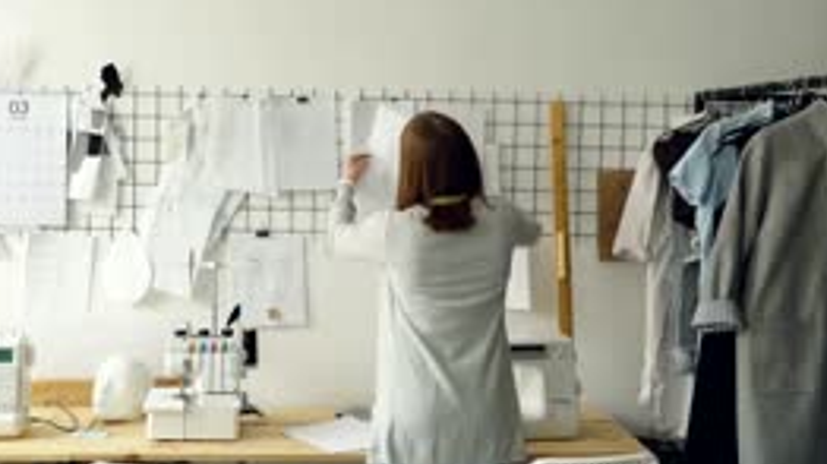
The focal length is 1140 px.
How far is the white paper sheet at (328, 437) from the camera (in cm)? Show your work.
Edges: (287, 434), (370, 433)
Real size ≈ 23.4 cm
Size in the image = sqrt((370 - 287)^2 + (434 - 433)^2) = 83 px
Depth = focal length * real size / size in the image = 1140 * 23.4 / 83 = 321.4 cm
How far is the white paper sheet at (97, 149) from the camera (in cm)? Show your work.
Edges: (105, 101), (96, 208)
Real size ≈ 34.2 cm
Size in the image = sqrt((105 - 96)^2 + (208 - 101)^2) = 107 px
Depth = focal length * real size / size in the image = 1140 * 34.2 / 107 = 364.4 cm
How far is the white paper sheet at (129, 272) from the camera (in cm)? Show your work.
Edges: (126, 230), (126, 306)
Real size ≈ 24.2 cm
Size in the image = 306 - 230 = 76 px
Depth = focal length * real size / size in the image = 1140 * 24.2 / 76 = 363.0 cm
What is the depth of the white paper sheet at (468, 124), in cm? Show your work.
Edges: (426, 104), (486, 158)
Real size ≈ 26.1 cm
Size in the image = sqrt((486 - 426)^2 + (158 - 104)^2) = 81 px
Depth = focal length * real size / size in the image = 1140 * 26.1 / 81 = 367.3 cm
